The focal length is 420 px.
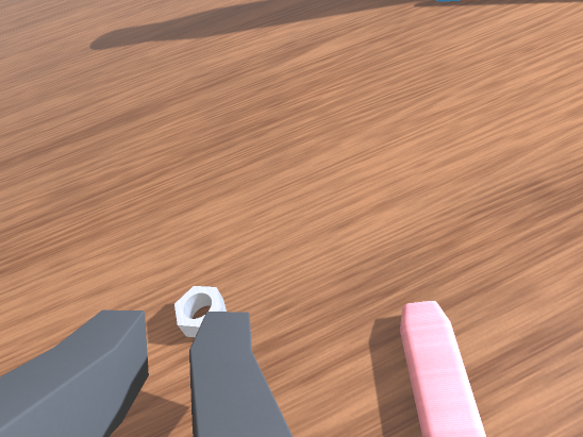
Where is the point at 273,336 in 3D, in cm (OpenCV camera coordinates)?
(-0.5, 3.2, 11.7)

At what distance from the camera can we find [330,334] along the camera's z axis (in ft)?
0.373

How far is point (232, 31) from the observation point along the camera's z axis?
0.274 m

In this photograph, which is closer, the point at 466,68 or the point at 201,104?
the point at 466,68

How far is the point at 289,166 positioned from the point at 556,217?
0.091 metres

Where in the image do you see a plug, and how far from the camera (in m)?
(442, 388), 0.093 m

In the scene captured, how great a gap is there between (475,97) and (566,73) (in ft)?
0.124

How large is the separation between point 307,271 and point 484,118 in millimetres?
94

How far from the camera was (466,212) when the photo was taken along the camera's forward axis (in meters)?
0.133

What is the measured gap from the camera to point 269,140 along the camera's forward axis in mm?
181

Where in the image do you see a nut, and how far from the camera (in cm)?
(195, 304), 12.6 cm

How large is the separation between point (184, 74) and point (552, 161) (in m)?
0.191

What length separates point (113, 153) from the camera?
7.84 inches

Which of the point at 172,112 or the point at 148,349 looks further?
the point at 172,112

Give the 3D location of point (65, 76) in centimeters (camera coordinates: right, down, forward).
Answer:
(-14.9, -9.4, 27.8)

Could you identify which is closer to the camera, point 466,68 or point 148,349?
point 148,349

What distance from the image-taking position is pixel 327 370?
0.352ft

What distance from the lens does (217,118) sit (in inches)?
7.96

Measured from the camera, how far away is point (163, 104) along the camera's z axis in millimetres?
223
